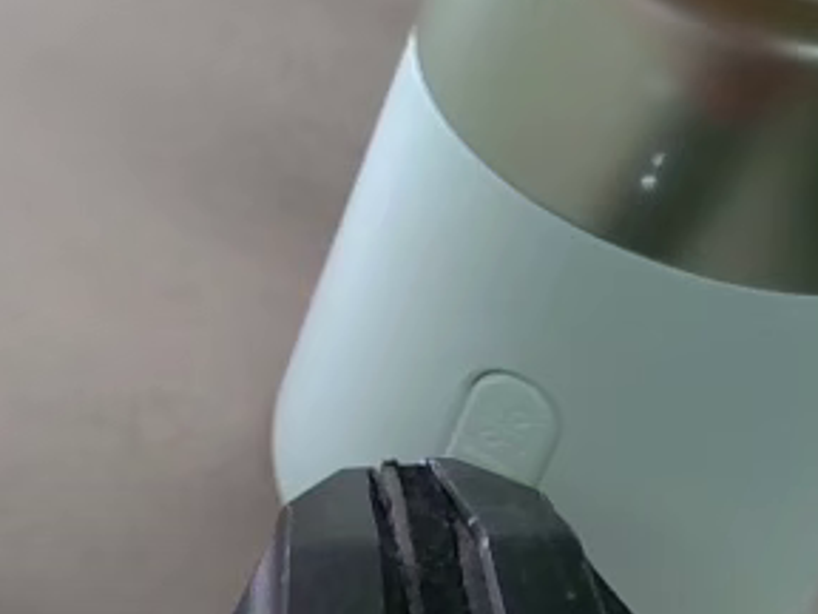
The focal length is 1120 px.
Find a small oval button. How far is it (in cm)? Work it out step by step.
Position in the image: (506, 422)
Edge pixels: (460, 407), (556, 442)
Size in pixels = sqrt((556 - 460)^2 + (442 - 407)^2) = 102 px
Physical size: about 1.0 cm
Distance from the camera = focal length * physical size / size in pixels = 1120 * 1.0 / 102 = 11.0 cm
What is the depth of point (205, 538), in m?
0.139
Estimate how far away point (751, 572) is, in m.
0.121
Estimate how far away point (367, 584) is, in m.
0.070
